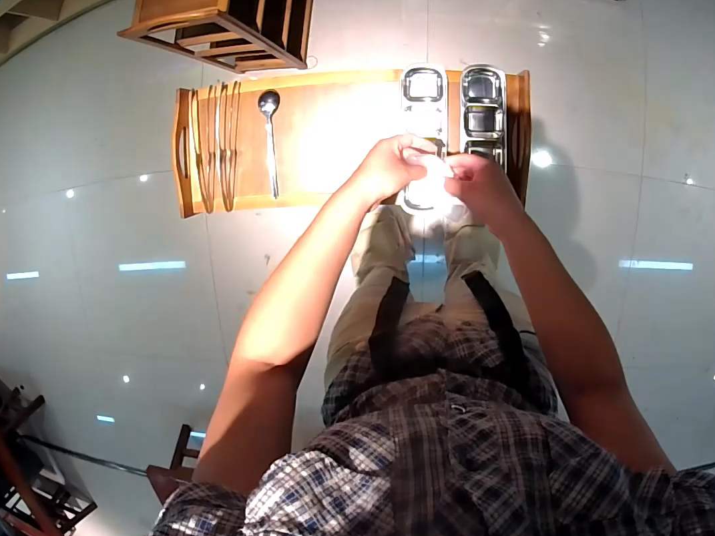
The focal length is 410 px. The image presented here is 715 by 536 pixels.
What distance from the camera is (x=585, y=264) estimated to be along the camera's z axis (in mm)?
1313

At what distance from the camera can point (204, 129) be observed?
735 mm

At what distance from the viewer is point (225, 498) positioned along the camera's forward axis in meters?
0.210

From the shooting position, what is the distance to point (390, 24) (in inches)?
46.94

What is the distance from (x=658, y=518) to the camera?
0.152m

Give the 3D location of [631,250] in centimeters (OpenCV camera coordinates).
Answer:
(102.1, -8.6, 129.1)

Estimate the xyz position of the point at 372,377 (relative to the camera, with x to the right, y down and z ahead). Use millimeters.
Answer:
(15, 121, 443)

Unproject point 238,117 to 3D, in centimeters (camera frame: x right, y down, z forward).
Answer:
(-23.4, -29.0, 72.7)

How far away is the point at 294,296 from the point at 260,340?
0.175 feet

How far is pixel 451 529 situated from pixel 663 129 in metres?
1.612

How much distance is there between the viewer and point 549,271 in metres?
0.406

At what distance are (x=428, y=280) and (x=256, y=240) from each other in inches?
25.19

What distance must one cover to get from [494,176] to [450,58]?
1.023 metres

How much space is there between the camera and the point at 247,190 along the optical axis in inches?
30.47

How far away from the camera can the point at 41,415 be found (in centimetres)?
203.3

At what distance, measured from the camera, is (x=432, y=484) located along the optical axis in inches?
8.03
